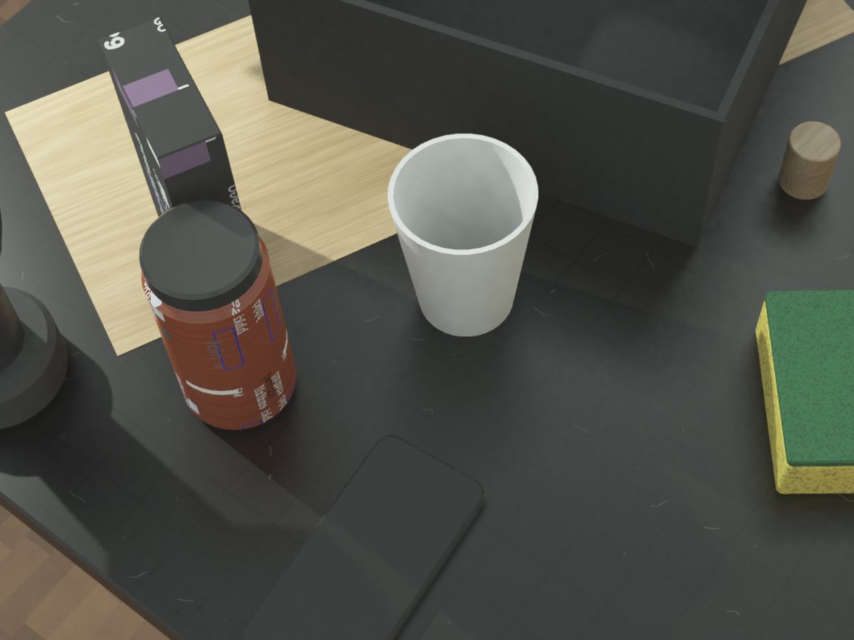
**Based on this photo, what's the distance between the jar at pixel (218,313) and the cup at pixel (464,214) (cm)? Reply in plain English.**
Straight line: 19.0 cm.

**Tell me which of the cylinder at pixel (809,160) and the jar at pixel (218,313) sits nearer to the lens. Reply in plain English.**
That's the jar.

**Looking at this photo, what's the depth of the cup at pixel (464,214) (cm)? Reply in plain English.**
It's roughly 85.9 cm from the lens.

